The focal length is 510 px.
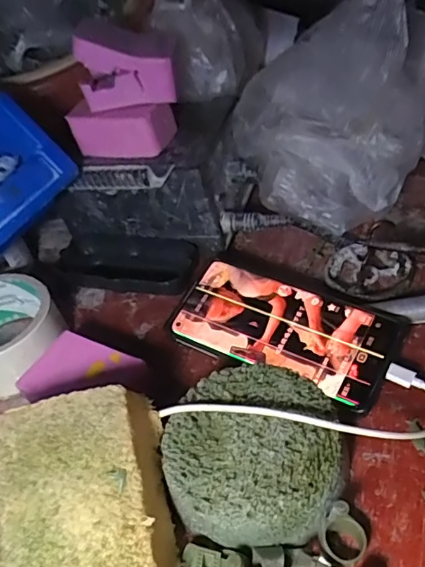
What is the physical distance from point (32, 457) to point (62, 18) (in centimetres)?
40.8

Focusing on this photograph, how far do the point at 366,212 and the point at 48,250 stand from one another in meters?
0.291

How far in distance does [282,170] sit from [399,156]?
9.5 centimetres

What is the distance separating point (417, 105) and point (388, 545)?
11.74 inches

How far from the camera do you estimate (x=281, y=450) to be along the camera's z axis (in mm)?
262

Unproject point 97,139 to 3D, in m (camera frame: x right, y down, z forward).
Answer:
(-0.084, -0.105, 0.431)

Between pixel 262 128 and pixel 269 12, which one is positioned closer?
pixel 262 128

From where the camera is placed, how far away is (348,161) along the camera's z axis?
0.436m

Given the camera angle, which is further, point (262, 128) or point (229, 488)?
point (262, 128)

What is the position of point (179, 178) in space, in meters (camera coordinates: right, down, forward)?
(-0.022, -0.073, 0.403)

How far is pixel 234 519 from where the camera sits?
24.5 centimetres

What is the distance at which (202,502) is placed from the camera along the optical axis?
0.833ft

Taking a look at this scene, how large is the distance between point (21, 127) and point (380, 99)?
255 mm

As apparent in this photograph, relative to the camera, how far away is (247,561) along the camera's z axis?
0.252 metres

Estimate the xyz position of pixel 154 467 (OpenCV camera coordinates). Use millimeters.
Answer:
(-33, 104, 280)

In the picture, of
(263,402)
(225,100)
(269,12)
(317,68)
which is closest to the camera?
(263,402)

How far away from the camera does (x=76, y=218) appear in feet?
1.532

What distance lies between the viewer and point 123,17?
49.9cm

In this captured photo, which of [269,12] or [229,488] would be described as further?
[269,12]

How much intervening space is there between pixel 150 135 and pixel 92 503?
272mm

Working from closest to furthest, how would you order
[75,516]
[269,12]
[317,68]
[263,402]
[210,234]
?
[75,516] < [263,402] < [317,68] < [210,234] < [269,12]

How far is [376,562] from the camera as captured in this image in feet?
0.805

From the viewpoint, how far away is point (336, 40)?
14.65 inches
